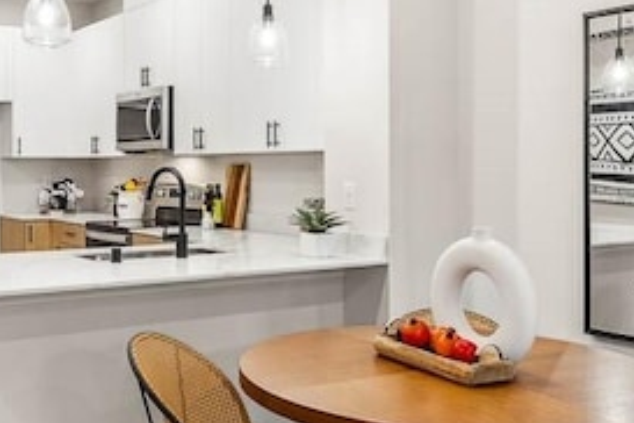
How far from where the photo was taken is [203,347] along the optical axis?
3481 mm

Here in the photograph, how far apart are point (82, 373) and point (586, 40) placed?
7.34 feet

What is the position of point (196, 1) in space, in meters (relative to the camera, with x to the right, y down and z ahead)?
(-0.72, -1.26, 5.06)

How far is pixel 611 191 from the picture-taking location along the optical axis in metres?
3.29

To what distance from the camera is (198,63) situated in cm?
505

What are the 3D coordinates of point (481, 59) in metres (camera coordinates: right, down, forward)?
(0.69, -0.65, 3.76)

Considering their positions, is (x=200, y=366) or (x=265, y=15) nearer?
(x=200, y=366)

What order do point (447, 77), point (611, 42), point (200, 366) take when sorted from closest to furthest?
point (200, 366)
point (611, 42)
point (447, 77)

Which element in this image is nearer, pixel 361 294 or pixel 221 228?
pixel 361 294

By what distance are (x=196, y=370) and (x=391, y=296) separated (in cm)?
134

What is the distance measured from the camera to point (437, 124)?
3817mm

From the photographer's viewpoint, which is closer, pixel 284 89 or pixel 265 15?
pixel 265 15

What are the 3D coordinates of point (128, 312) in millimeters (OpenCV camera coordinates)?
(-721, 386, 3269)

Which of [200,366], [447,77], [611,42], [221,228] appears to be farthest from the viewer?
[221,228]

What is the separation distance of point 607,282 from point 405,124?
0.99m

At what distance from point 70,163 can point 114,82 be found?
55.7 inches

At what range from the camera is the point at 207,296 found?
348 centimetres

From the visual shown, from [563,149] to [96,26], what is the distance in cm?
402

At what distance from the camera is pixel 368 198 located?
12.4 feet

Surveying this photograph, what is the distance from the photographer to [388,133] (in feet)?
12.0

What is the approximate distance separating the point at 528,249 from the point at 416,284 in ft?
1.60

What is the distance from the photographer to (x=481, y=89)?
377cm

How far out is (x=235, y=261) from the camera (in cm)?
368
